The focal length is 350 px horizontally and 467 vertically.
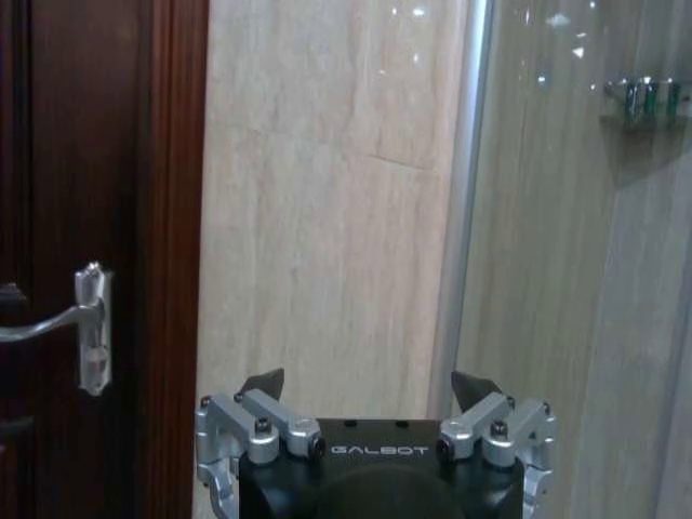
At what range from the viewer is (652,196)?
1.115m

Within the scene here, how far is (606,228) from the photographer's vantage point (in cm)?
116.1

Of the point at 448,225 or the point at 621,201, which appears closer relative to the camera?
the point at 448,225

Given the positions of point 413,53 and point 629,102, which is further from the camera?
point 629,102

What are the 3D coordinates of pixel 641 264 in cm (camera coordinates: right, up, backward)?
(93.6, -0.7, -114.1)

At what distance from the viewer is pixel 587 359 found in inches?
47.51

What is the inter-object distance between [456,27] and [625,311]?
936mm

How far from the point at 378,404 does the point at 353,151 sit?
1.397 ft

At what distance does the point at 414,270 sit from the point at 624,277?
0.852m

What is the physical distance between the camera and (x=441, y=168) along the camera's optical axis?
2.641 feet

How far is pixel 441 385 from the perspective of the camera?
85.2 cm

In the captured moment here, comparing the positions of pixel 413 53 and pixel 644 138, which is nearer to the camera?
pixel 413 53

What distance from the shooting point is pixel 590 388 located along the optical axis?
1.247 m

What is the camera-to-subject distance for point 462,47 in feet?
2.597

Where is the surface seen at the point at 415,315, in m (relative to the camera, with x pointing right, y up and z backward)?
(0.148, -0.093, -0.823)

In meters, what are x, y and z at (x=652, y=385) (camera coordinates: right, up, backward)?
(0.947, -0.293, -1.114)

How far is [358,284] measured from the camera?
73.7 centimetres

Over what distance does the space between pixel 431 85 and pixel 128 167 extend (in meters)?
0.588

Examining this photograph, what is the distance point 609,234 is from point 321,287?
3.421ft

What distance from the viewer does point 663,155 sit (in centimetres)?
107.1

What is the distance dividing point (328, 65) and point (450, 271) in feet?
1.442
